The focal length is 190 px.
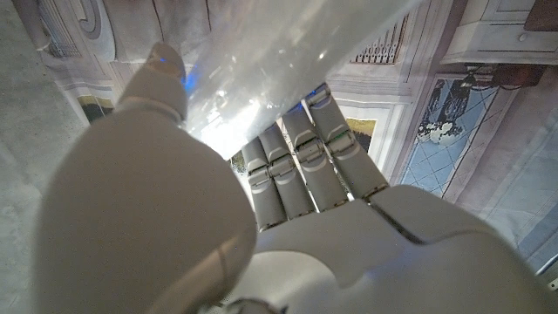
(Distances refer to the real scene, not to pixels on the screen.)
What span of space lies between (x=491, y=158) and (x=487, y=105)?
134 millimetres

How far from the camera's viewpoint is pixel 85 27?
1.877ft

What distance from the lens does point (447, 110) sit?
0.461m

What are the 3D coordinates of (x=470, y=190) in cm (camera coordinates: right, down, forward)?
(54.0, 7.0, 53.9)

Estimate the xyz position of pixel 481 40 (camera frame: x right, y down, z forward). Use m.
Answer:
(0.414, -0.226, 0.391)

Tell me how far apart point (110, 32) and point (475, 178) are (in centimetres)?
110.4

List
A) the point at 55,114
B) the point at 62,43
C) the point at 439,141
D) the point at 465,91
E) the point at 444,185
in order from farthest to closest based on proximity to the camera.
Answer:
1. the point at 55,114
2. the point at 62,43
3. the point at 444,185
4. the point at 439,141
5. the point at 465,91

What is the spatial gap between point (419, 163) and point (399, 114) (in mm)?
151

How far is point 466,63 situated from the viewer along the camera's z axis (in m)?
0.413

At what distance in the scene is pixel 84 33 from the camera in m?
0.582

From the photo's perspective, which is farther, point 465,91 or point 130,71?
point 130,71

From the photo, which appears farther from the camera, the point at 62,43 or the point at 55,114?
the point at 55,114

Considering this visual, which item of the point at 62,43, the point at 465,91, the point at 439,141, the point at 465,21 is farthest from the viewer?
the point at 62,43

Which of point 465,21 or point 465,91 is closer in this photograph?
point 465,21

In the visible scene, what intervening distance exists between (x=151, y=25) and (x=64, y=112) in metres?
0.554

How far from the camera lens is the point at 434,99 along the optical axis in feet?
1.500

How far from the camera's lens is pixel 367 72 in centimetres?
45.7

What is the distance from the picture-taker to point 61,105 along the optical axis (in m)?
0.757

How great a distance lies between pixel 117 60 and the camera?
622 mm

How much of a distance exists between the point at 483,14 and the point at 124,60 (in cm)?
91.7

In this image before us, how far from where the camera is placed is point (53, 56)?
627 millimetres

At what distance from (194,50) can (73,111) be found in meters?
0.647

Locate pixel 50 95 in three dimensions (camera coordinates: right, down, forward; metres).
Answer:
(-0.857, -0.235, 0.738)
